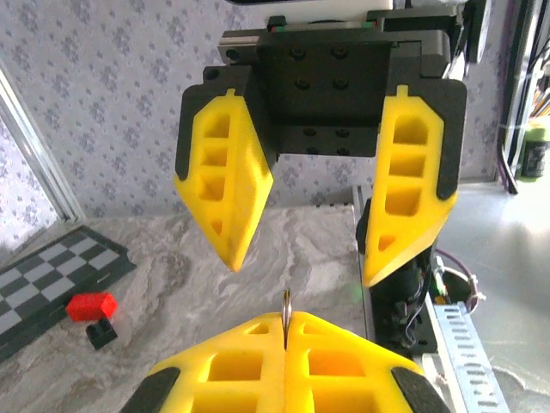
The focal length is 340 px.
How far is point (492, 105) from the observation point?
2.060 ft

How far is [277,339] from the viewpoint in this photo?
74 mm

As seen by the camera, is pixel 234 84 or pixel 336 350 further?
pixel 234 84

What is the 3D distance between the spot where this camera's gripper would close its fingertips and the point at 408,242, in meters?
0.048

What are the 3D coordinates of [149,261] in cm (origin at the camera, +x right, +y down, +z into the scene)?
(-24.2, 10.0, 62.5)

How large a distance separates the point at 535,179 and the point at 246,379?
0.764m

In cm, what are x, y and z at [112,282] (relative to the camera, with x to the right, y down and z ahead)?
(-28.9, 13.0, 57.9)

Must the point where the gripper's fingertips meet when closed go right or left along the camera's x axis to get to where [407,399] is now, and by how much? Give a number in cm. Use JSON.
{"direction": "right", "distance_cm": 2.0}

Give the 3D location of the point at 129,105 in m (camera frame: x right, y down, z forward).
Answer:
(-0.324, -0.220, 0.725)

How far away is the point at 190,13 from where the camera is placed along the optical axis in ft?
2.019

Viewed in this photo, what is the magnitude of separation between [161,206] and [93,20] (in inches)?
16.51

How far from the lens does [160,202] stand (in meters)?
0.850

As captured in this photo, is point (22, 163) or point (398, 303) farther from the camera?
point (22, 163)

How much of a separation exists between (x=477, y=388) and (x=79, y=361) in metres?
0.490

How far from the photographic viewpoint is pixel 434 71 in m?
0.112

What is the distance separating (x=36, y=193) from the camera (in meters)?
0.810

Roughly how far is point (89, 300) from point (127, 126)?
40.7cm

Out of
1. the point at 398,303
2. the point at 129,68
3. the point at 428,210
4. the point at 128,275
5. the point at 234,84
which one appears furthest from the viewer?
the point at 129,68

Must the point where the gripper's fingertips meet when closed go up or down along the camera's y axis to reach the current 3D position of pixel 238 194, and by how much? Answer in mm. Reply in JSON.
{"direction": "up", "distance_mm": 40}

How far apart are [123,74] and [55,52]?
0.144 meters

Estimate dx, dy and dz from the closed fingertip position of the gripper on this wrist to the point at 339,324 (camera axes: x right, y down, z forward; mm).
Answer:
(78, 120, 352)

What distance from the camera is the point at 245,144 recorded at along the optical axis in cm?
13.3

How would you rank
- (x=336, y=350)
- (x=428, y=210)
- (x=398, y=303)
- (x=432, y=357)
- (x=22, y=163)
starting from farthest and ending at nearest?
(x=22, y=163), (x=398, y=303), (x=432, y=357), (x=428, y=210), (x=336, y=350)

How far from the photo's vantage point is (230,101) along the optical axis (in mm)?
129

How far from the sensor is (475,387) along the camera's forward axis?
1.153 ft

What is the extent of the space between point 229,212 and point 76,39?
2.451ft

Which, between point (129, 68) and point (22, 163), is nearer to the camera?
point (129, 68)
